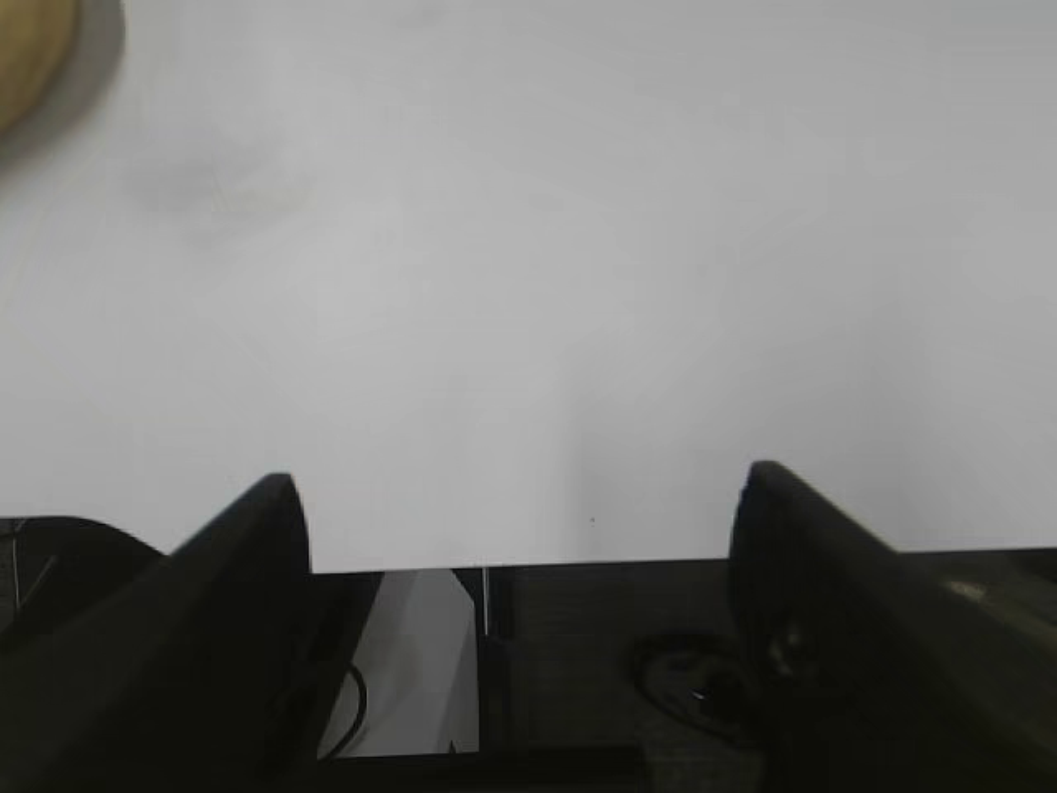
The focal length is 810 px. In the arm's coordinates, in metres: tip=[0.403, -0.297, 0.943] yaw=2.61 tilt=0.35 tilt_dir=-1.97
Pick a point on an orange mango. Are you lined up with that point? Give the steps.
Orange mango: at (25, 65)
Going straight down, the gripper lands at: (537, 400)
Error right in the image ≈ -0.152 m
Error up in the image ≈ 0.104 m
Image right, in the arm's axes = (cos(yaw), sin(yaw)) = (cos(2.61), sin(2.61)) = (-0.862, 0.507)
Image up, in the arm's axes = (-sin(yaw), cos(yaw)) = (-0.507, -0.862)
Move = error right · image right + error up · image up = -0.152 · (-0.862, 0.507) + 0.104 · (-0.507, -0.862) = (0.078, -0.167) m
New position = tip + move = (0.403, -0.297) + (0.078, -0.167) = (0.481, -0.464) m
Distance to move = √(0.078² + (-0.167)²) = 0.184 m
Lined up (within 0.02 m)? 0.184 ≥ 0.02, so no
